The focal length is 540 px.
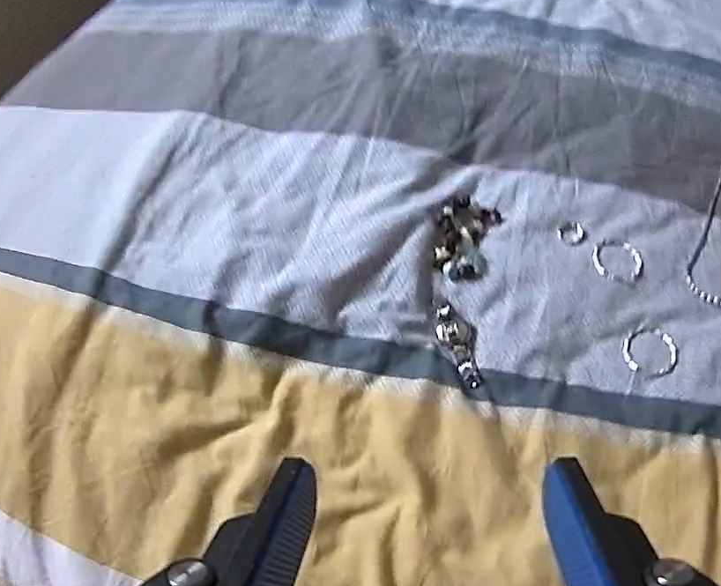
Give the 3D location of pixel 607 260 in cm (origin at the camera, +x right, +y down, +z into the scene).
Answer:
(18.4, -2.6, 37.5)

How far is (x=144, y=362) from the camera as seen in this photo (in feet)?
1.199

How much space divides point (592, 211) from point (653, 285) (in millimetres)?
79

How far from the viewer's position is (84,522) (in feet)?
1.022

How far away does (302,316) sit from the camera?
37.2cm

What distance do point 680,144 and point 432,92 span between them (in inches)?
9.53

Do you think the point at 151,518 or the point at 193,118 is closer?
the point at 151,518

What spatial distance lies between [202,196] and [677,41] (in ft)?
1.852

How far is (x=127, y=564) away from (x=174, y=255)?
23.0cm

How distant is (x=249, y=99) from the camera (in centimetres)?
50.0

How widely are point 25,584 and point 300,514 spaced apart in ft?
1.090

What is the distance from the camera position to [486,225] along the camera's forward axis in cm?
40.3

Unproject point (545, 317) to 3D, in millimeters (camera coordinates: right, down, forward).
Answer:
(127, 16, 358)

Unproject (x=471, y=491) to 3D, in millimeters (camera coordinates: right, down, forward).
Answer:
(64, 118, 301)

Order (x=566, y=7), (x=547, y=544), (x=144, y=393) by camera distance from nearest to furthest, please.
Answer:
(x=547, y=544)
(x=144, y=393)
(x=566, y=7)

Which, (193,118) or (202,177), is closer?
(202,177)

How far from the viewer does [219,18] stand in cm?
59.4

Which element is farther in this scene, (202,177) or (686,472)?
(202,177)

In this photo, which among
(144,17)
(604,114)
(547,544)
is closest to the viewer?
(547,544)

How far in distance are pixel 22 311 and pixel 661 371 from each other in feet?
1.628

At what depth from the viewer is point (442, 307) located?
37.0cm

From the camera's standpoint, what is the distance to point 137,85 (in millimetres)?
534

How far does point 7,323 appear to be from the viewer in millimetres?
387
